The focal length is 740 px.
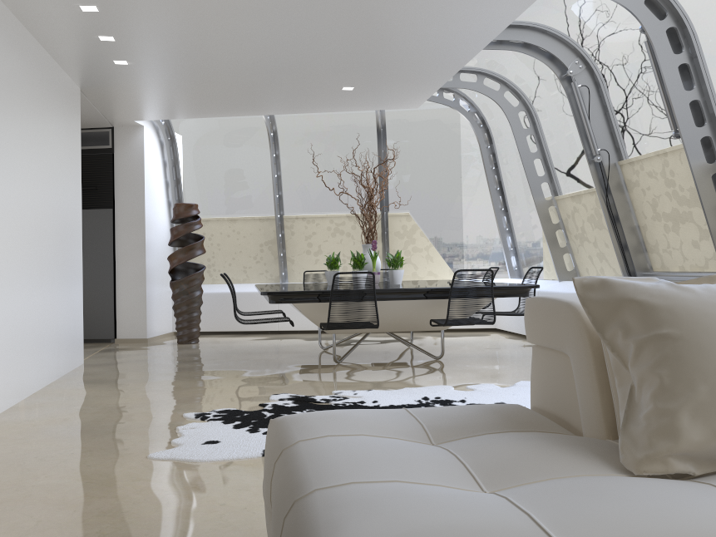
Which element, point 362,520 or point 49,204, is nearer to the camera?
point 362,520

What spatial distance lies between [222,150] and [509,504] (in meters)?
9.71

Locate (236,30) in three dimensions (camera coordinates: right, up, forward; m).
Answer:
(-0.99, 1.94, 5.94)

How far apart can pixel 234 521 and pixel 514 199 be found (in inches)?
317

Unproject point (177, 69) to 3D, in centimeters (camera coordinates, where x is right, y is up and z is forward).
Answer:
(-175, 193, 706)

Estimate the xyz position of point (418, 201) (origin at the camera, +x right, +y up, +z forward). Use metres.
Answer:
(0.88, 0.97, 10.66)

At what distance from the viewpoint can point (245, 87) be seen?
785cm

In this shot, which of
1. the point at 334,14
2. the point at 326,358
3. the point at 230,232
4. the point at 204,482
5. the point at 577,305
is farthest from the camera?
the point at 230,232

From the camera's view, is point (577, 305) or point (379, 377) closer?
point (577, 305)

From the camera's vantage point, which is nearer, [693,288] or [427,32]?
[693,288]

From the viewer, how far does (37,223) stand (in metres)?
6.00

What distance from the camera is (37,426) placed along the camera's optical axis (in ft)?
15.1

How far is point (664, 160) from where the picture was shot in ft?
21.2

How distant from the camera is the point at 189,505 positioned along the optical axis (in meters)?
3.01

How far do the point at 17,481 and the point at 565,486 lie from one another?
275 centimetres

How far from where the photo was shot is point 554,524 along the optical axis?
1.38m

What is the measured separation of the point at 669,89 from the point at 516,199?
442 centimetres

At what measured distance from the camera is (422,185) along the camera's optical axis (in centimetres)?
1059

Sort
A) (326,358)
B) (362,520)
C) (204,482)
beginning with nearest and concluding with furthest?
(362,520) → (204,482) → (326,358)

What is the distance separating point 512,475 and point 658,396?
0.39 m

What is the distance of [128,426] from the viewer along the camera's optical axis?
4.57 metres

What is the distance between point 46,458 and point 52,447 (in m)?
0.24

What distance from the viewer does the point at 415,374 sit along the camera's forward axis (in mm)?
6501
